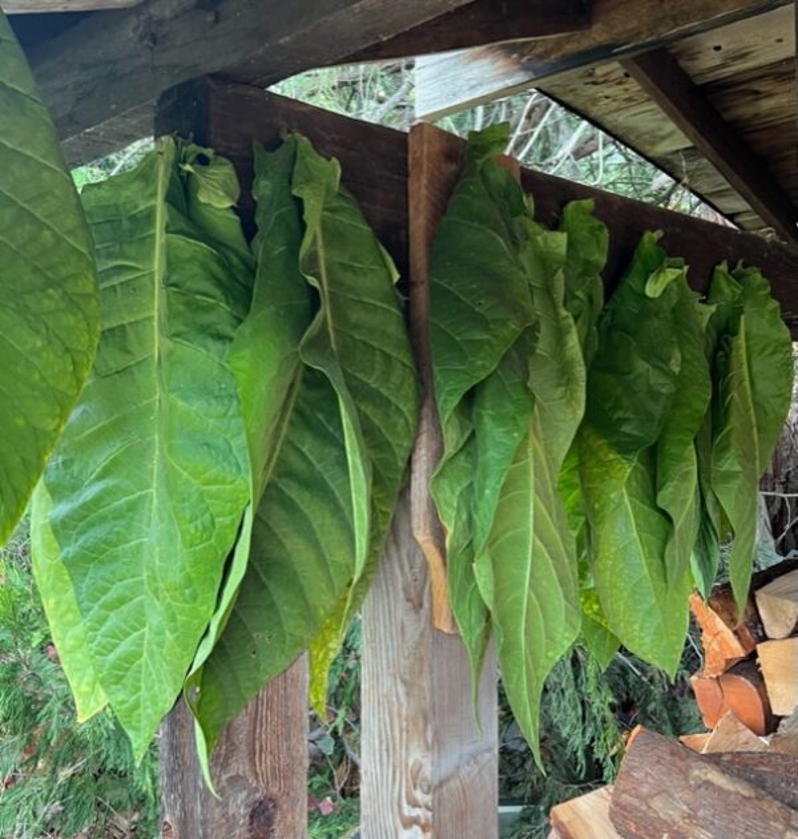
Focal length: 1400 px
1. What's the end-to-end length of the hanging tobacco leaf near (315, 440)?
1.6 feet
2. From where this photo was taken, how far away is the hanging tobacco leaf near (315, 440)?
3.8 feet
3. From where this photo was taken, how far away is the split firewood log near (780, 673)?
7.3 feet
